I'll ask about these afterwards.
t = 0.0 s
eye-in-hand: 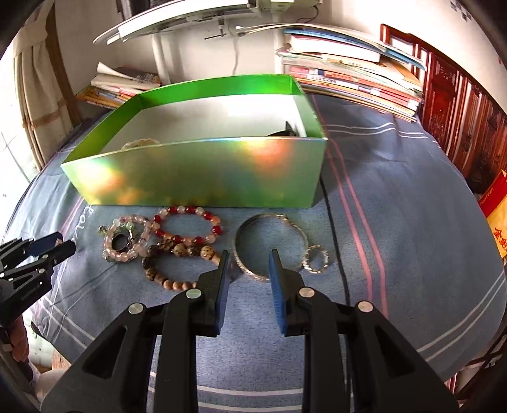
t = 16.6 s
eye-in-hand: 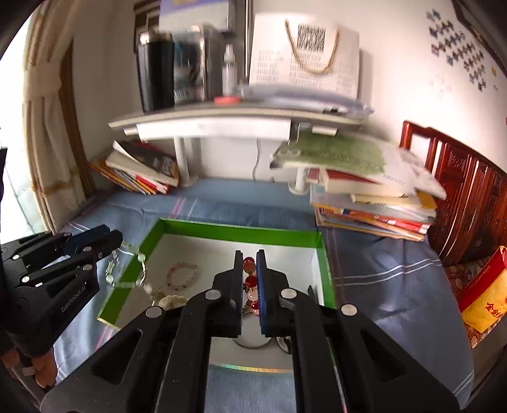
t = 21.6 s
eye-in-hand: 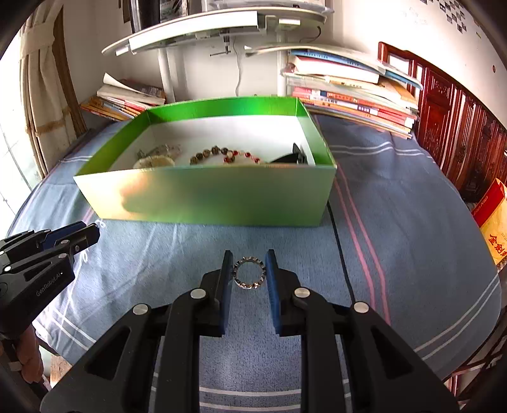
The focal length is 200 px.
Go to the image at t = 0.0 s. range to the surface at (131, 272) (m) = 0.142
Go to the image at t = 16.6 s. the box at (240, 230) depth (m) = 0.302
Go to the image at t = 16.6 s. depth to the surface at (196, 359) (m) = 0.043
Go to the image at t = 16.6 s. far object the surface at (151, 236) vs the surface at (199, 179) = surface at (199, 179)
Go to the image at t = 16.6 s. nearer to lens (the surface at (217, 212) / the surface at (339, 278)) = surface at (339, 278)
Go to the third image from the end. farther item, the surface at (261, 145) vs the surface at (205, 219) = surface at (205, 219)
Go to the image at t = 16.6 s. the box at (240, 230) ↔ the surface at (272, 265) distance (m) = 0.087
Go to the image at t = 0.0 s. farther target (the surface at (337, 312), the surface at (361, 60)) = surface at (361, 60)
